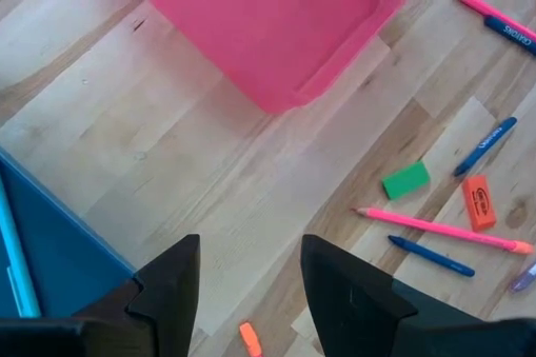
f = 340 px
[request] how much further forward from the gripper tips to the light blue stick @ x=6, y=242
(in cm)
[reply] 11.3cm.
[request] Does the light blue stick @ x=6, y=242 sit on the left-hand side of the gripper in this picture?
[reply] Yep.
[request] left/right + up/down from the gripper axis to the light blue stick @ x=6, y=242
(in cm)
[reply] Left 16.3cm, down 5.8cm.
